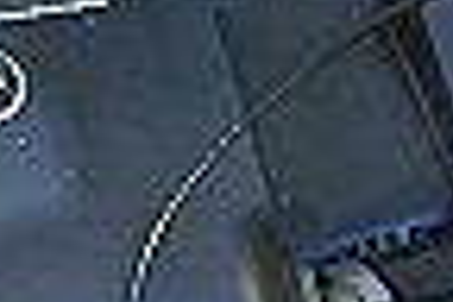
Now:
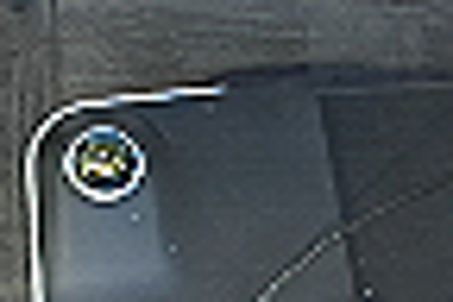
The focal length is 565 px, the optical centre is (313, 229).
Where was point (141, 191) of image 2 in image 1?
[24, 114]
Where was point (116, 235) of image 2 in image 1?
[2, 161]
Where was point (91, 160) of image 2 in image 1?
out of view
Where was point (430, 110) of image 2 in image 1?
[329, 14]
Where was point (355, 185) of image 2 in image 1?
[259, 94]
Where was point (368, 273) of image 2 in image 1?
[281, 180]
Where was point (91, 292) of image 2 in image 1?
out of view
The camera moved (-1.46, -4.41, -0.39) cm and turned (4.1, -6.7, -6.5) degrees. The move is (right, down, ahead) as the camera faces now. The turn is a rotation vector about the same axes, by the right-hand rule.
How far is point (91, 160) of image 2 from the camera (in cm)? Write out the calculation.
Same point in image 1: out of view, so can't triangulate
Depth by eye ≈ 40.4 cm
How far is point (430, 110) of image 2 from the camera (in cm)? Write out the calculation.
Same point in image 1: (329, 14)
Lens distortion: small
Without the rotation = (329, 14) rotated by (-4.1, 6.7, 6.5) degrees = (416, 64)
Disparity in y = 64 - 110 = -46 px
Pixels from centre = 64 - 229 = -165 px
Depth = (focal length · move down - pixels from centre · move ahead) / disparity = (565 · (-4.41) - (-165) · (-0.39)) / (-46) = (-2491.65 - 64.35) / (-46) = -2556 / (-46) = 55.6 cm
